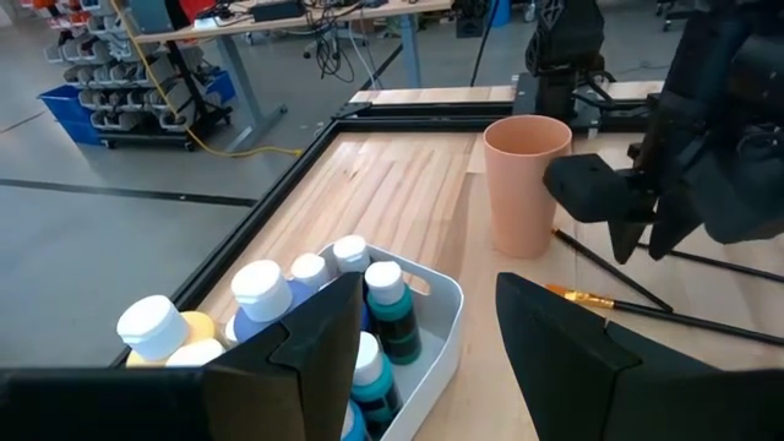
### For 'the gripper does not have the orange-brown cup at [527, 139] on its ___ side' to be inaccurate in the camera view, which word goes in the blank, right or left?
Right.

### If a bug swapped left and right in a detector, which object would it wrongly call the left one, the blue bottle at [390, 298] or the orange-brown cup at [527, 139]?
The orange-brown cup.

